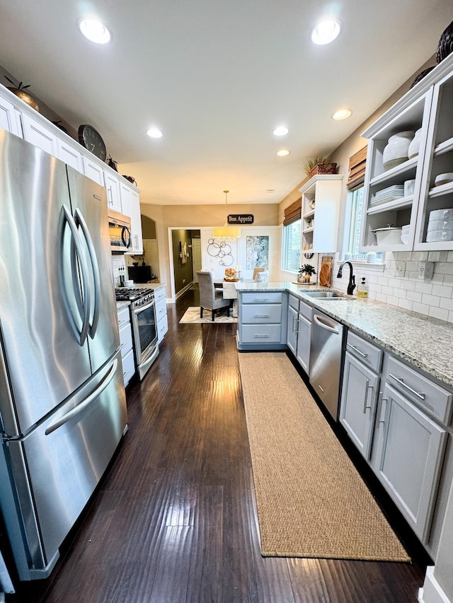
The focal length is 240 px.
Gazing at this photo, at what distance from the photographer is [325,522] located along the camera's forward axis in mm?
1243

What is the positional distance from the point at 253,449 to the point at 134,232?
126 inches

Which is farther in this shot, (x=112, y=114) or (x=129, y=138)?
(x=129, y=138)

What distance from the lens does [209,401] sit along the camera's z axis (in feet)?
7.57

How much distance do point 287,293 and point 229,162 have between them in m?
2.22

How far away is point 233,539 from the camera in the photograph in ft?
3.84

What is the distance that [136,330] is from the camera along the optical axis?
8.53 ft

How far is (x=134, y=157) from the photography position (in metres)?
3.31

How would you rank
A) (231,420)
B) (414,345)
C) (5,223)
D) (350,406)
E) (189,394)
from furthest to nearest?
(189,394), (231,420), (350,406), (414,345), (5,223)

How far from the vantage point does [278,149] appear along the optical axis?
3.17 m

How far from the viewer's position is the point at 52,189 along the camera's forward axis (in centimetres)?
106

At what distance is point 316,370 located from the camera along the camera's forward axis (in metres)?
2.22

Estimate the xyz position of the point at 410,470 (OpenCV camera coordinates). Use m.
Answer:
(0.84, 0.77, 1.08)

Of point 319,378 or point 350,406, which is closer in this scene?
point 350,406

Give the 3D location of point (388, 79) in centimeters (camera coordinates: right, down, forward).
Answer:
(131, -180, 192)

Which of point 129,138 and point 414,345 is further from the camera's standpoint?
point 129,138

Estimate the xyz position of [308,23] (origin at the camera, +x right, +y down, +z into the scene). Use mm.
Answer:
(493, -1664, 1416)

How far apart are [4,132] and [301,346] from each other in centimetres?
271

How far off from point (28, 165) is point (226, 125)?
2256 millimetres

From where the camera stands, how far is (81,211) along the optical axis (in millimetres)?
1268

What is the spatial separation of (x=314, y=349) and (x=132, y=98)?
2.79 meters

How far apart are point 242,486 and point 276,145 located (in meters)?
3.58

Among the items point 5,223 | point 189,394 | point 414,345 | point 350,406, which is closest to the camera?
point 5,223
